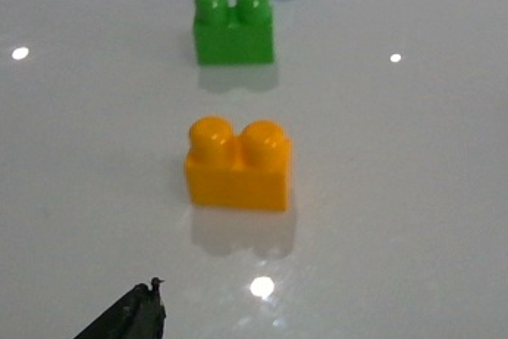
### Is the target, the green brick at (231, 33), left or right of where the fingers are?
left

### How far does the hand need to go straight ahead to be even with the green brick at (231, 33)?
about 14.9in

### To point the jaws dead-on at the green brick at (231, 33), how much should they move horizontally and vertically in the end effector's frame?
left by 3.4in, down by 3.3in

